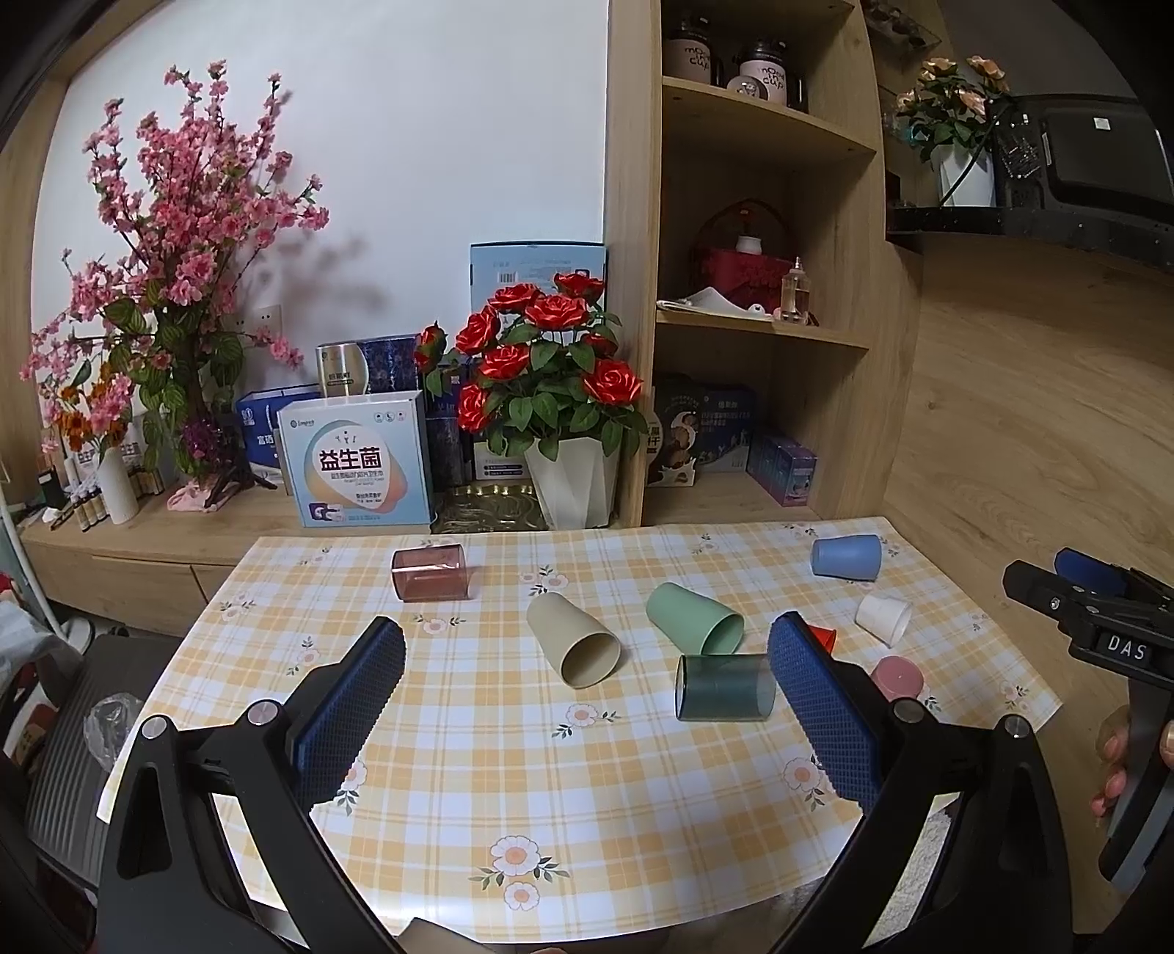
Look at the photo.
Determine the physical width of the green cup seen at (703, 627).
6.8 cm.
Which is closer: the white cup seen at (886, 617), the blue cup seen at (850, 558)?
The white cup.
